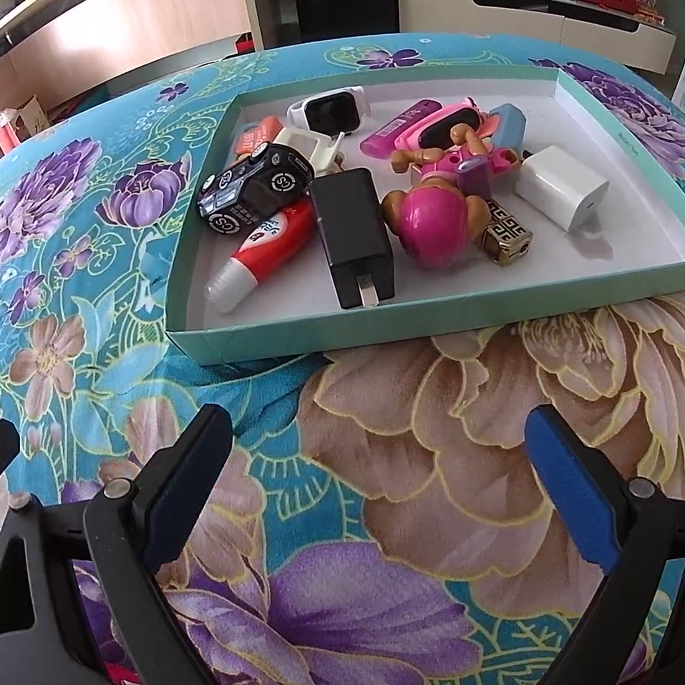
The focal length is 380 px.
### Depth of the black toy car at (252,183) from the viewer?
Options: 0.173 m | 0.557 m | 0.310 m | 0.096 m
0.173 m

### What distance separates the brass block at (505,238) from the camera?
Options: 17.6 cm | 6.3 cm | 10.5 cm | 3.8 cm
17.6 cm

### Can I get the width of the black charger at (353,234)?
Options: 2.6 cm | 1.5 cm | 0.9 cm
2.6 cm

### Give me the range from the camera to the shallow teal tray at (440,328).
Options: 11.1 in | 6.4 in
6.4 in

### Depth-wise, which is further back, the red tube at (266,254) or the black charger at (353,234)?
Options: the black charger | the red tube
the red tube

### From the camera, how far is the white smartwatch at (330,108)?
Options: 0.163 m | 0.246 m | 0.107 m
0.246 m

